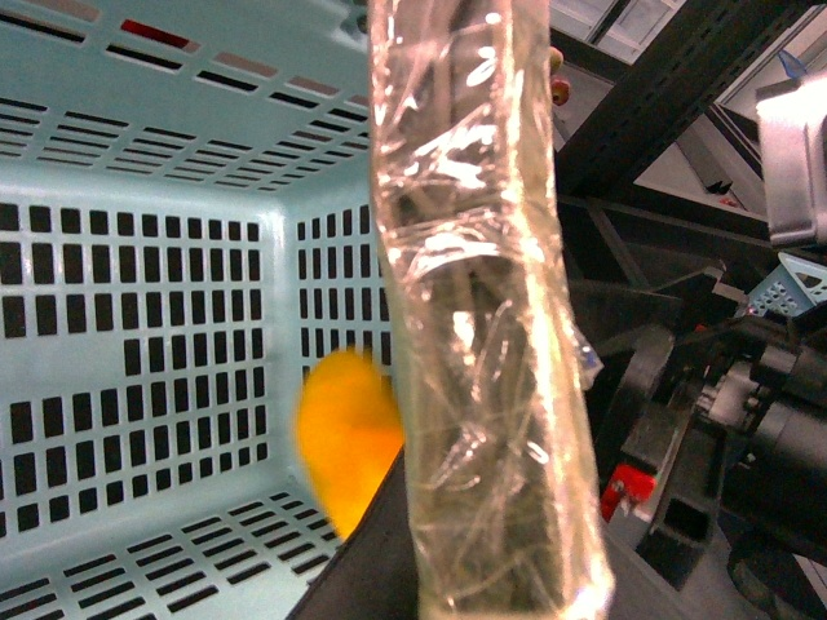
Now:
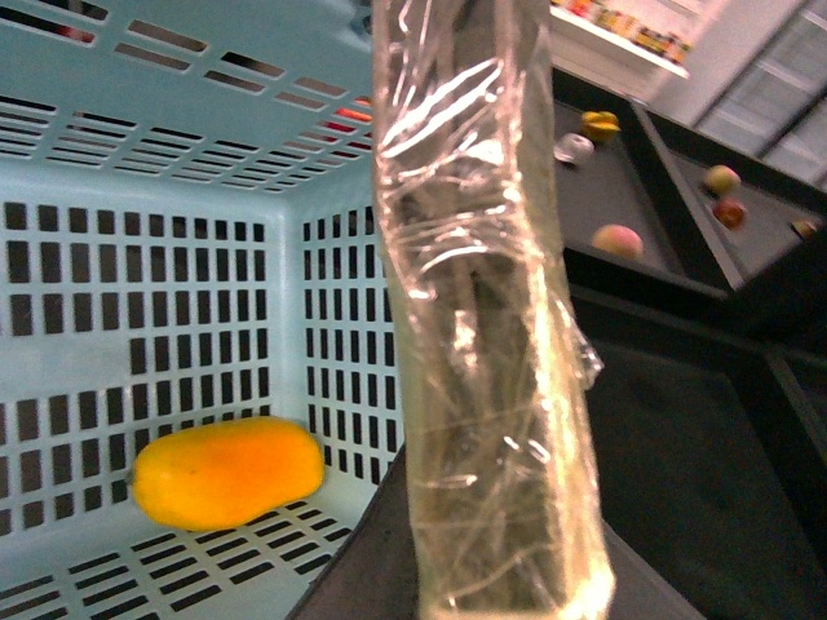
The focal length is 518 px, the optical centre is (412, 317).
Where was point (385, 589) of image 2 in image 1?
on the gripper
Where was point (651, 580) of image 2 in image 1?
on the gripper
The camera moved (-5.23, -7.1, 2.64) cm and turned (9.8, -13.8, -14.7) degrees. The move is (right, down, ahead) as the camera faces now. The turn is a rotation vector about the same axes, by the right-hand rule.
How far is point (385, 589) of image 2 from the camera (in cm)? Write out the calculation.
Match in image 1: it moves with the camera, so can't triangulate
Estimated depth ~ 5.8 cm
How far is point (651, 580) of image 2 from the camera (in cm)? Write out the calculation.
Match in image 1: it moves with the camera, so can't triangulate
Estimated depth ~ 6.2 cm
